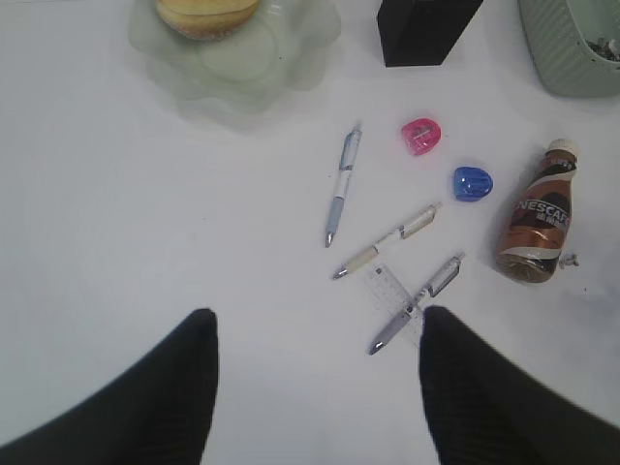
Is the breadth of the pink sharpener @ <422, 133> smaller than 3.7 inches? Yes or no?
Answer:
yes
depth of the bread @ <203, 19>
Report lengths in inches.
Answer:
19.4 inches
How far away does the plate @ <276, 52> sit from the point where this was shot? Report lengths in inches.
Answer:
21.6 inches
what depth is the pink sharpener @ <422, 133> at
Report lengths in inches.
Answer:
20.9 inches
How far off is the pen @ <352, 142> from whoever took this picture? Report lengths in inches.
Answer:
20.6 inches
